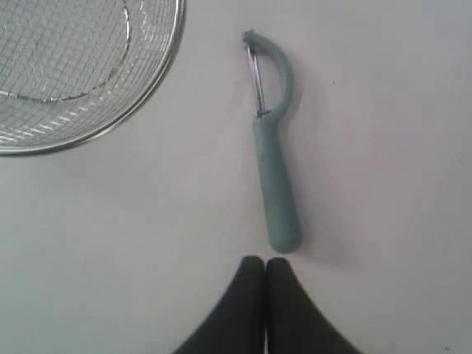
[request] Determine whether the gripper is lined up with the peeler near column 284, row 232 to a tolerance of 1.7 inches. True or false?
[reply] False.
